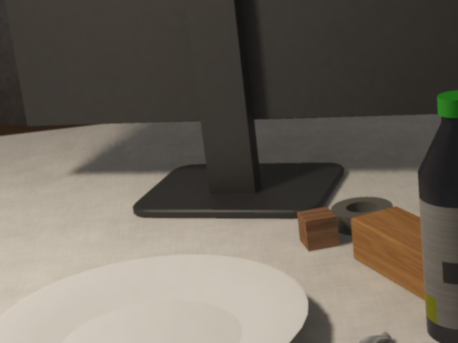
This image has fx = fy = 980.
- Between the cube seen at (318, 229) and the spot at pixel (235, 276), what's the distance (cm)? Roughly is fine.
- roughly 12cm
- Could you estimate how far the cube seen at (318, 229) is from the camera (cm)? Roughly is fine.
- roughly 94cm
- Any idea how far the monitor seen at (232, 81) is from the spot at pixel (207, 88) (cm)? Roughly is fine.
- roughly 3cm
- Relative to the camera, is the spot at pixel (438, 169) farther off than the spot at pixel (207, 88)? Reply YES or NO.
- NO
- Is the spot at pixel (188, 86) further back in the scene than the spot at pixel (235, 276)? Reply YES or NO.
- YES
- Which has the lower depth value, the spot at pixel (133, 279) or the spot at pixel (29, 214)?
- the spot at pixel (133, 279)
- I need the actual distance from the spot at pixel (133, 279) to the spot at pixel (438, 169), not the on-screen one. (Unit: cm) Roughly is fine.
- roughly 32cm
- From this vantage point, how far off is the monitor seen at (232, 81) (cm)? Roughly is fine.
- roughly 107cm
